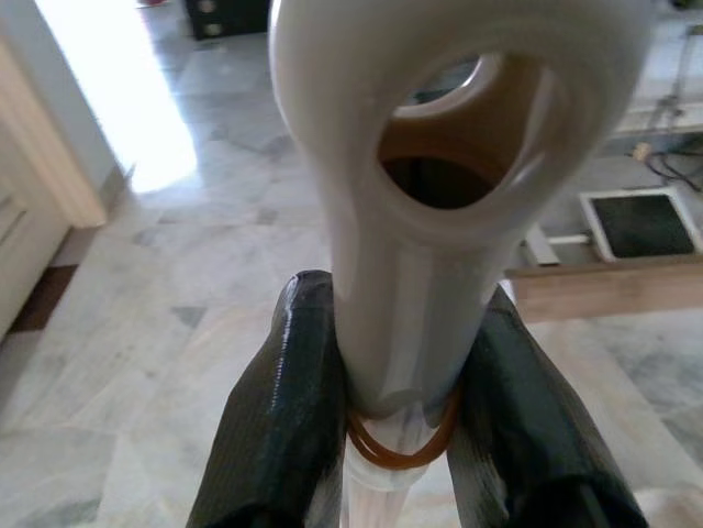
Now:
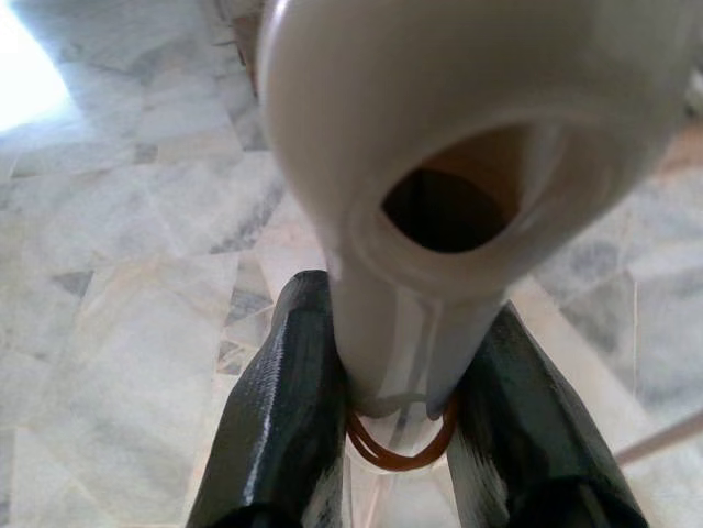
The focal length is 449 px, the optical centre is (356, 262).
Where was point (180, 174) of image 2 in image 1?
[293, 237]
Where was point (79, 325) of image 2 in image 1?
[187, 352]
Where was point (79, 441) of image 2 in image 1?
[168, 458]
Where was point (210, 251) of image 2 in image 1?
hidden
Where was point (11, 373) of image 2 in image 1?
[124, 384]
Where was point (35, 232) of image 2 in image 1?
[166, 269]
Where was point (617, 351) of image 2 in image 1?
out of view
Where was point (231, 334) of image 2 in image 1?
hidden
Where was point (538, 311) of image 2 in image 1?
[637, 417]
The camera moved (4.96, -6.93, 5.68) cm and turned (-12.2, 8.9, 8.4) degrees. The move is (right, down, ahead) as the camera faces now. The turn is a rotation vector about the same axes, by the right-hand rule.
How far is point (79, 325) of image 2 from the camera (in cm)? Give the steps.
Same point in image 1: (187, 352)
Lens distortion: small
Corrected for the turn = (187, 352) rotated by (12.2, -8.9, -8.4) degrees = (117, 288)
Disparity in x = 117 - 79 = 38 px
Pixels from centre = 117 - 356 = -239 px
Depth = (focal length * move right - pixels from centre * move ahead) / disparity = (449 * 4.96 - (-239) * 5.68) / 38 = (2227.04 - (-1357.52)) / 38 = 3584.56 / 38 = 94.3 cm
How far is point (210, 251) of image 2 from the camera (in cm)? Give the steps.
Same point in image 1: hidden, so can't triangulate
Depth by eye ≈ 101.6 cm
